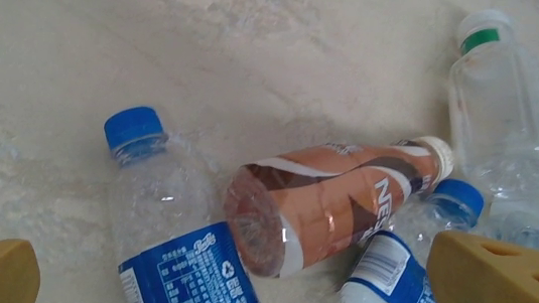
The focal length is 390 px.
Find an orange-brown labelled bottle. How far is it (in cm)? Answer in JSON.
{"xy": [330, 204], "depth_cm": 18.9}
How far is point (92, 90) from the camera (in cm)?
24.1
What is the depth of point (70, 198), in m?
0.214
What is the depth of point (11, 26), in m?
0.242
